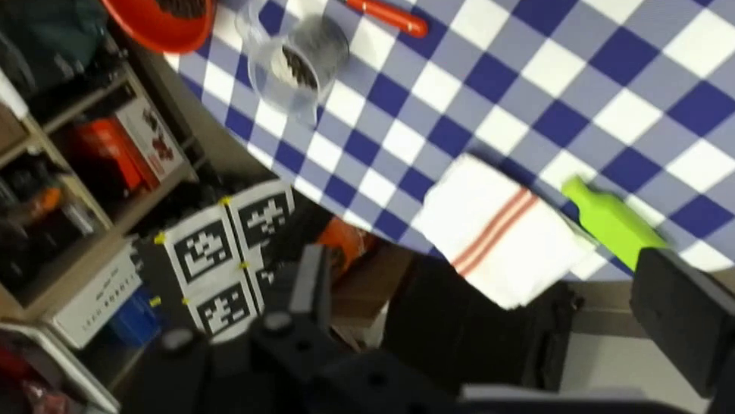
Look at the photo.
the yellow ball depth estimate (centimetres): yellow ball not visible
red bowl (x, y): [192, 34]
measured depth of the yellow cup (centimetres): yellow cup not visible
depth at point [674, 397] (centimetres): 141.7
